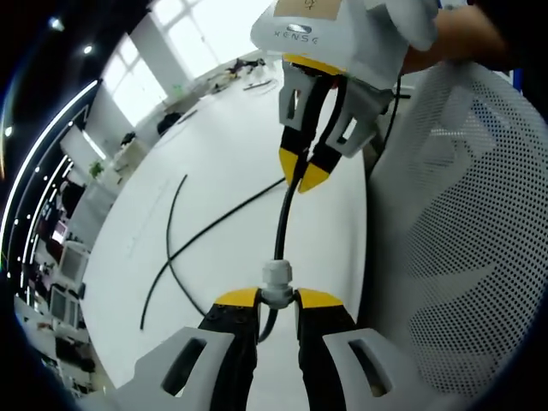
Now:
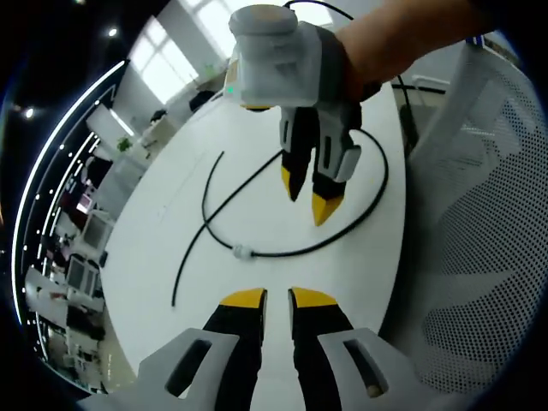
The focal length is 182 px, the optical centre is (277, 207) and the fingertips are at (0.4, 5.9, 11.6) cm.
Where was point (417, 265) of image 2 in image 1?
[385, 271]
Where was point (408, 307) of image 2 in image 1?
[380, 314]
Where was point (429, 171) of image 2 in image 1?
[397, 177]
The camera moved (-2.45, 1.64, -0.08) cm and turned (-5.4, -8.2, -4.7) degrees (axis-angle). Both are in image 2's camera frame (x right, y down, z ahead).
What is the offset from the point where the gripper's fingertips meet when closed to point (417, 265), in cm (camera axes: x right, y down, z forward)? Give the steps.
Same point in image 1: (385, 271)
Lens distortion: too large to triangulate
Depth by eye ≈ 16.6 cm
Right of the camera ≈ 17.3 cm
Down from the camera ≈ 7.1 cm
From the fingertips = (right, down, depth) - fingertips = (17.3, 7.1, 16.6) - (0.4, 5.9, 11.6) = (16.9, 1.2, 5.0) cm
Between the fingers? no
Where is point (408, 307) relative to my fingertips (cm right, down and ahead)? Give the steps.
Same point in image 1: (380, 314)
Lens distortion: too large to triangulate
Depth by eye ≈ 14.6 cm
Right of the camera ≈ 15.5 cm
Down from the camera ≈ 11.8 cm
From the fingertips = (right, down, depth) - fingertips = (15.5, 11.8, 14.6) - (0.4, 5.9, 11.6) = (15.1, 5.9, 3.0) cm
Between the fingers? no
